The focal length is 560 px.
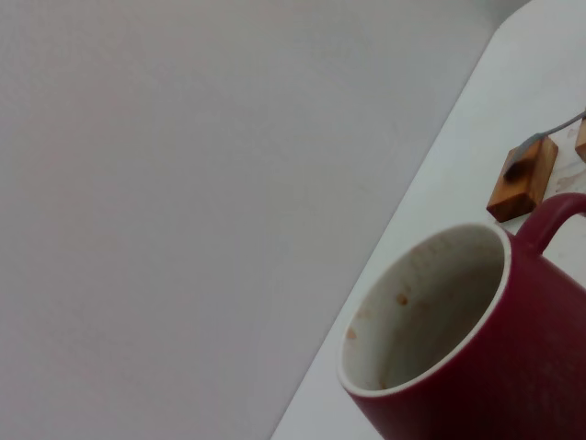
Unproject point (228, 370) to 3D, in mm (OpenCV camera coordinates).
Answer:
(-49, 114, 426)

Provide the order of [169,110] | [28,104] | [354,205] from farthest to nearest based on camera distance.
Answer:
[354,205], [169,110], [28,104]

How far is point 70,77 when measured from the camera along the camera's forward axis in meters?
0.397

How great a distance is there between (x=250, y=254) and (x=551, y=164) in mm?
225

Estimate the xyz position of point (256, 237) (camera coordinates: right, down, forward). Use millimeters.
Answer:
(-30, 14, 451)

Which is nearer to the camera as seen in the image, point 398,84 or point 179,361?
point 179,361

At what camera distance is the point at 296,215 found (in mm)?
469

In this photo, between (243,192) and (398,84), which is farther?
(398,84)

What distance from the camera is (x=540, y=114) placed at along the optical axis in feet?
1.341

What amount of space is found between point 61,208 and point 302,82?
0.223 meters

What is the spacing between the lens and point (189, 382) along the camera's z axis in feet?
1.345

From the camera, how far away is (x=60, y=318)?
375 millimetres

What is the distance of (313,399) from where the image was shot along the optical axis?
0.417 metres

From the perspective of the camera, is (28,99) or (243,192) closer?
(28,99)

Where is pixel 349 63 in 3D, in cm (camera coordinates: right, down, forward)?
(5.1, -14.4, 51.5)

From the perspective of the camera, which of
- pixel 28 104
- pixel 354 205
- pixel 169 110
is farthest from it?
pixel 354 205

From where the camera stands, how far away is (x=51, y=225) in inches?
14.98

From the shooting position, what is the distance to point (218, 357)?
42.4 centimetres

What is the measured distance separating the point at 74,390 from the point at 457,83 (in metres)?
0.444

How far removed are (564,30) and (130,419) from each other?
0.462m

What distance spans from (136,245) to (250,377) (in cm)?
13.4

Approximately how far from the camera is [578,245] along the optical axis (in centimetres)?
29.5

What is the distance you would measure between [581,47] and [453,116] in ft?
0.444
